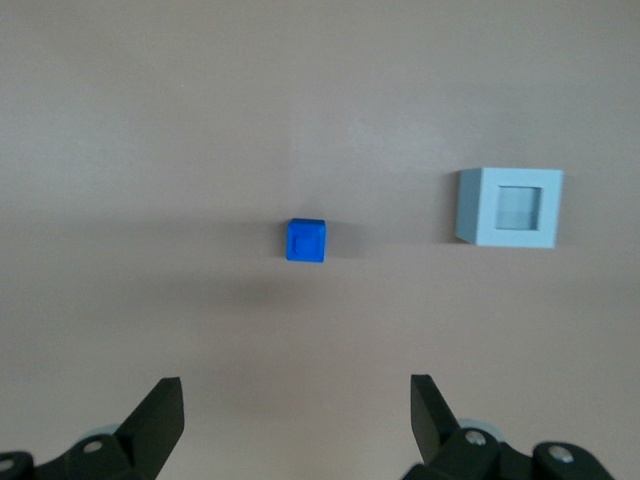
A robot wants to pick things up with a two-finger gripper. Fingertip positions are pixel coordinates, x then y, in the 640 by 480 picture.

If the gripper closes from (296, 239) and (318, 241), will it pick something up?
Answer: No

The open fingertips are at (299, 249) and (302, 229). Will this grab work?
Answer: No

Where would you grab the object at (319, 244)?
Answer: [[281, 238], [333, 241]]

